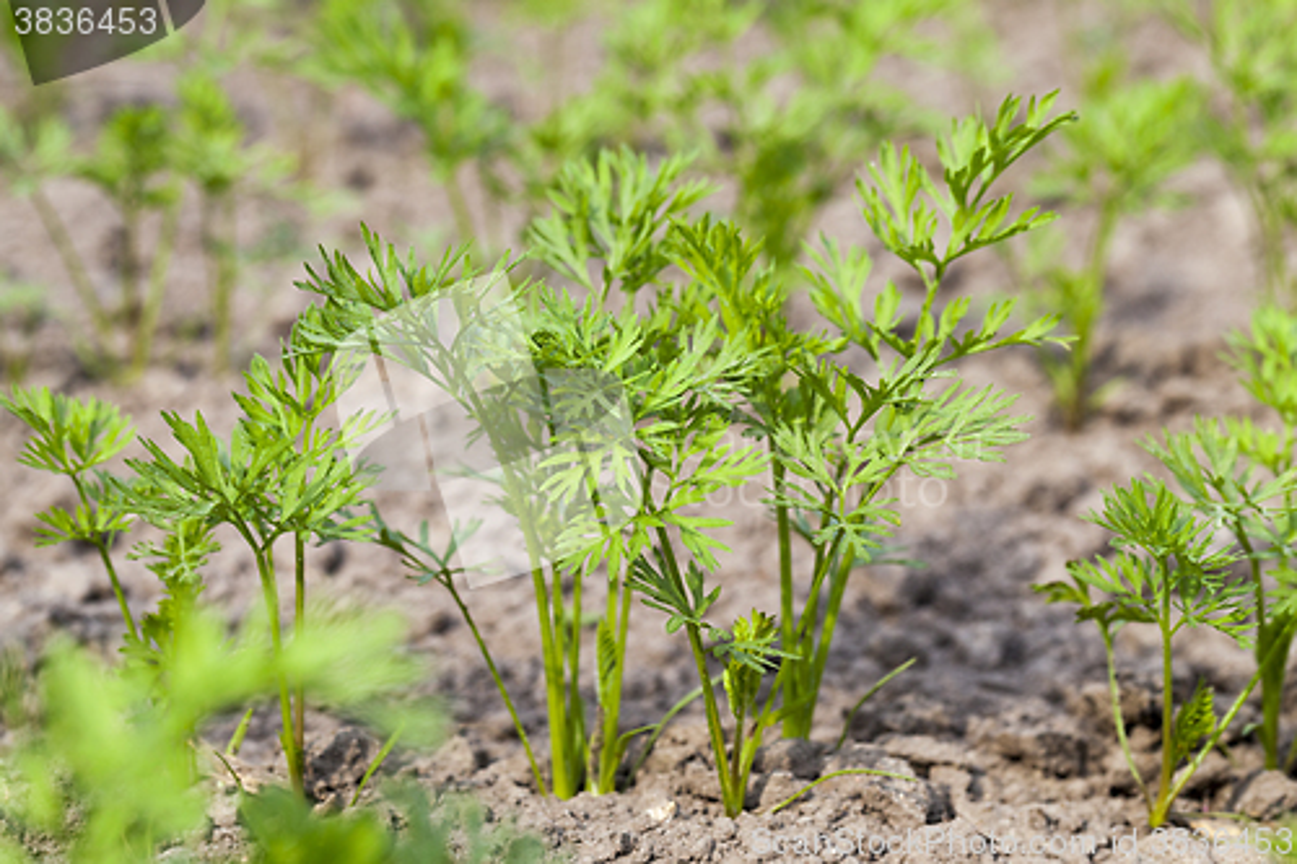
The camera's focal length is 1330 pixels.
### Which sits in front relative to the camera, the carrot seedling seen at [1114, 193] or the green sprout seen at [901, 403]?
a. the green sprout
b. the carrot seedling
a

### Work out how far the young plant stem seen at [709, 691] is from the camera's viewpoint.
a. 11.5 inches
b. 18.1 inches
a

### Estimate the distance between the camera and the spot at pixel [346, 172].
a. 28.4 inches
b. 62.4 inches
a

